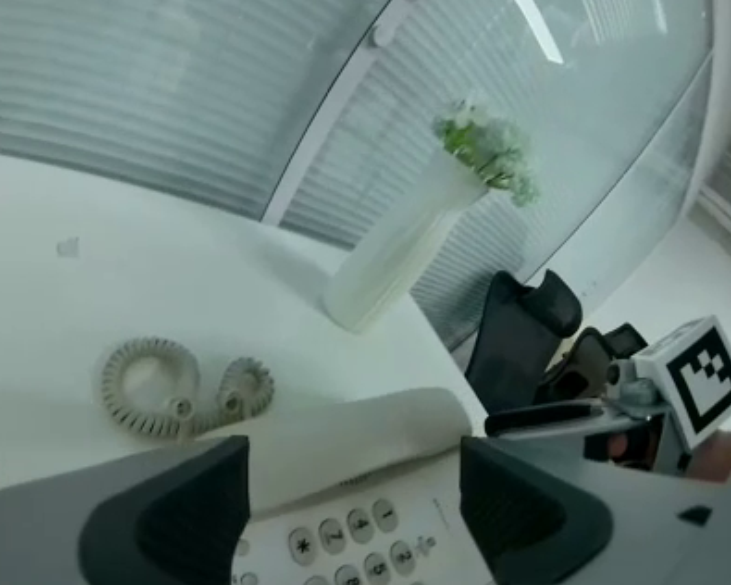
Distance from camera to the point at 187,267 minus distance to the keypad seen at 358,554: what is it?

0.101 meters

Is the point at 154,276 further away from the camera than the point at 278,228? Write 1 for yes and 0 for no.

0

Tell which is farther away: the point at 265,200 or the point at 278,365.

the point at 265,200

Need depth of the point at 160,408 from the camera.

0.154 meters

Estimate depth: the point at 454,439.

0.186 meters

